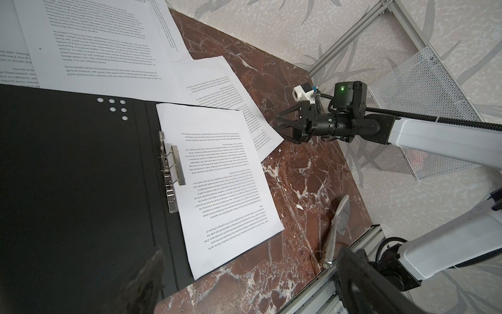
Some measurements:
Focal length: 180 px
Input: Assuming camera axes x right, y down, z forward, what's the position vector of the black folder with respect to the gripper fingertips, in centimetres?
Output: -21.0, 2.0, 13.3
